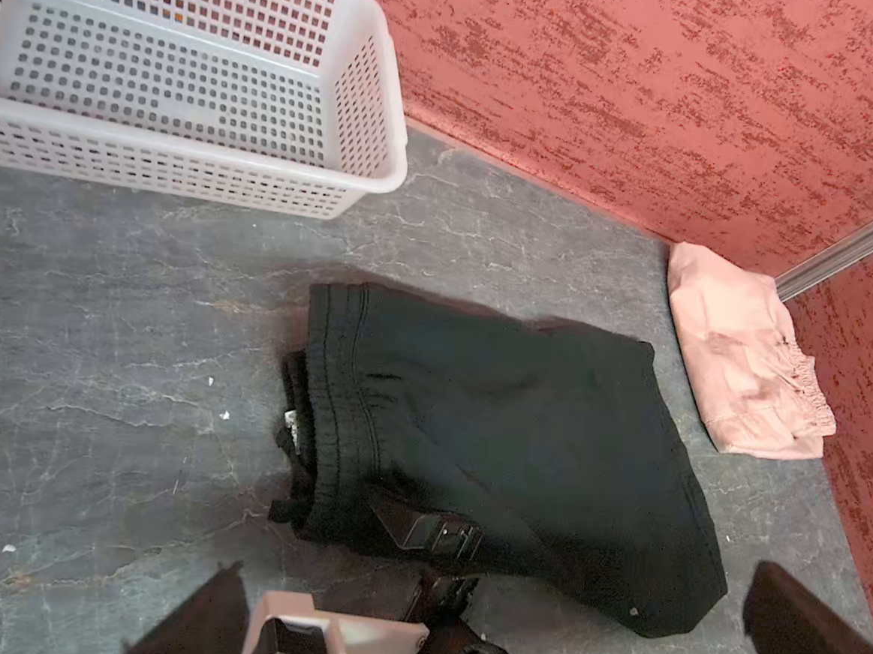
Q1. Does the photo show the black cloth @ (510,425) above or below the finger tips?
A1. The black cloth @ (510,425) appears above the finger tips in the photo.

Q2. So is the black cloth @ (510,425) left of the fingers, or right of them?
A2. Right, judging by the image.

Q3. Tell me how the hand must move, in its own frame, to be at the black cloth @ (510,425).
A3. Move 0.018m right, 0.236m down and 0.336m forward.

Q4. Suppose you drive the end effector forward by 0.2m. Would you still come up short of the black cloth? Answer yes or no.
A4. Yes

